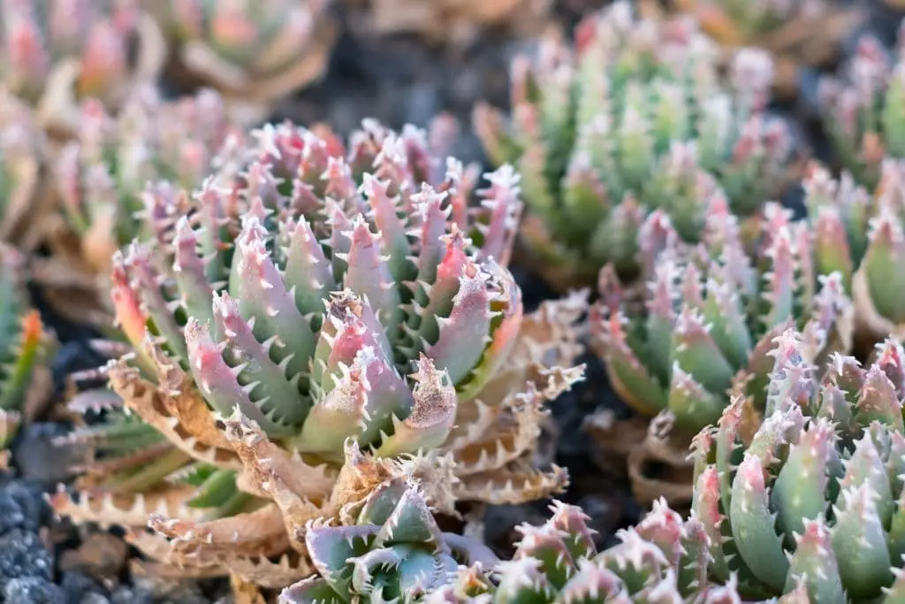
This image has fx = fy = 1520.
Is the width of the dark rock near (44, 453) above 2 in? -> nope
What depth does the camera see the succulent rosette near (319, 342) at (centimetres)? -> 32 cm
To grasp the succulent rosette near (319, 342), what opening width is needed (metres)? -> 0.12 m
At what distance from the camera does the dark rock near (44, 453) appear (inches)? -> 15 in
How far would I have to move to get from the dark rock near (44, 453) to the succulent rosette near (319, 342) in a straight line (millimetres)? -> 97 mm
